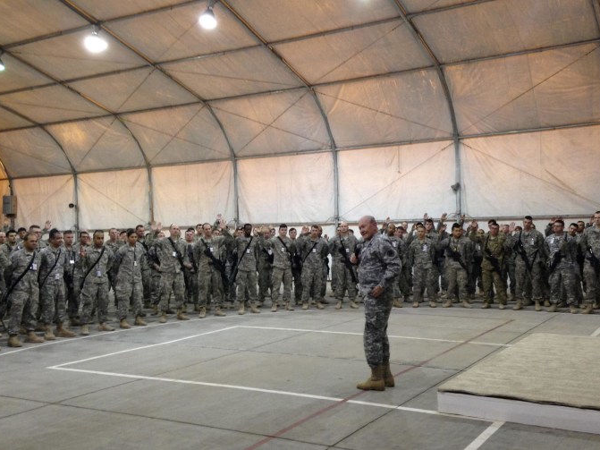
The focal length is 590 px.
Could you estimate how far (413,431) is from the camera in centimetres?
483

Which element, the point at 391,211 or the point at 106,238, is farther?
the point at 106,238

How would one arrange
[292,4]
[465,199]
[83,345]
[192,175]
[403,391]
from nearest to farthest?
[403,391] → [83,345] → [292,4] → [465,199] → [192,175]

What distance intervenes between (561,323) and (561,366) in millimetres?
4768

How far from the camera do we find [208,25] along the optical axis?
508 inches

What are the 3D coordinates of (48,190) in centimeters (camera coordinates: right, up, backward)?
(-1052, 146, -2474)

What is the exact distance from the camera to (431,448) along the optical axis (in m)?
4.43

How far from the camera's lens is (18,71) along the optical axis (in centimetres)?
1774

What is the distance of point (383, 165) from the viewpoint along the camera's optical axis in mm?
18194

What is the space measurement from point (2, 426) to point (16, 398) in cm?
99

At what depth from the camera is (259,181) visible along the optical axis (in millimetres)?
20365

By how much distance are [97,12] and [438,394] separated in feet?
43.2

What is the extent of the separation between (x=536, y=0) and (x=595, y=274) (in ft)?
19.5

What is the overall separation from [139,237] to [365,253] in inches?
323

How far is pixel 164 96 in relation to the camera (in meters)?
18.6

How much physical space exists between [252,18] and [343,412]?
1144 centimetres

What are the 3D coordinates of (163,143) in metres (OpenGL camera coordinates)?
(-4.89, 2.91, -21.13)

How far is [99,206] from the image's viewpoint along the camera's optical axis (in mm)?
23499

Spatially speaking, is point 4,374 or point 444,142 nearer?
point 4,374

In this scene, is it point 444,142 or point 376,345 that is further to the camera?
point 444,142

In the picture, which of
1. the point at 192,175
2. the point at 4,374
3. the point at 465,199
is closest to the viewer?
the point at 4,374

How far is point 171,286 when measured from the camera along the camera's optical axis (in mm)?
11830

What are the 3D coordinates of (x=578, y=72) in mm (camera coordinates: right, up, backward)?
(6803, 3729, -14365)
